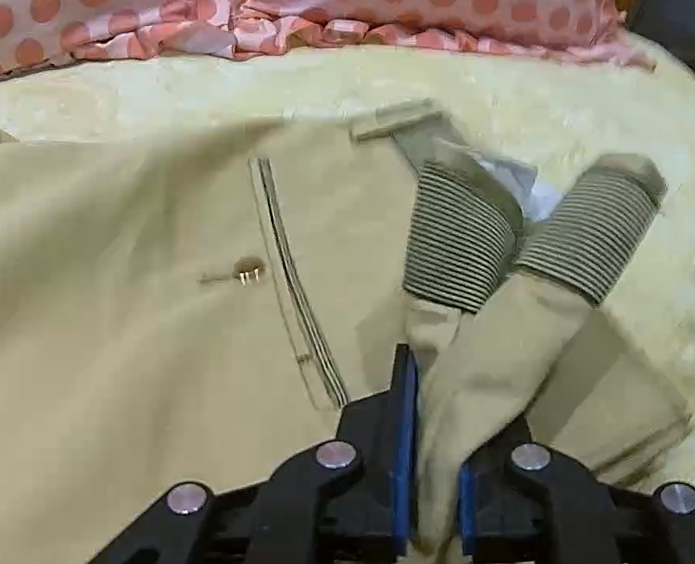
> Measure how far the surface at x=331, y=337 and the surface at x=484, y=487 are from each other.
9.6 cm
> Measure how far the surface at x=511, y=350 and the surface at x=674, y=540 are from each other.
5.2 cm
> Measure how far the surface at x=662, y=209 and the surface at x=610, y=31 are from each other.
37.4 cm
> Need depth of the surface at x=331, y=337 from the camera.
16.6 cm
> What is the distance between the camera and the surface at x=674, y=540?
5.0 cm
